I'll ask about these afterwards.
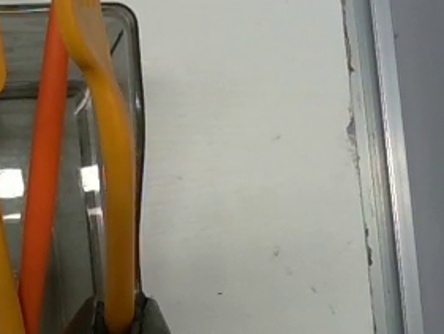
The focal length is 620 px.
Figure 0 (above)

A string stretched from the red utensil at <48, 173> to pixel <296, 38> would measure 13.4 cm.
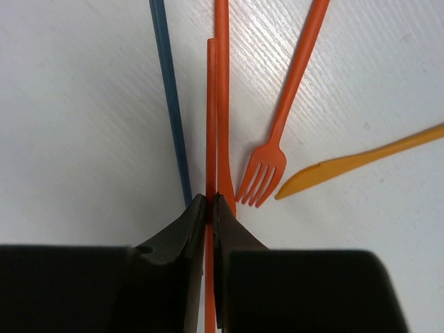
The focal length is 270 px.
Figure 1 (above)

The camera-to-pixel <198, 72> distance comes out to 16.1 cm.
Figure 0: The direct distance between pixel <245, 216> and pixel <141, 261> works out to 4.7 cm.
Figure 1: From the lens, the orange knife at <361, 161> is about 18.0 cm away.
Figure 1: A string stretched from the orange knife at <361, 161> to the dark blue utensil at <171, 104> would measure 12.9 cm.
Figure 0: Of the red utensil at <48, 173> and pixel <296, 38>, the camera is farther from pixel <296, 38>.
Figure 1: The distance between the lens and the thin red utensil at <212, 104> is 16.1 cm.
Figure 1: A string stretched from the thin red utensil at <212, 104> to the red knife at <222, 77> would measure 1.7 cm.
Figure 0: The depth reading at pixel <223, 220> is 24.9 cm.
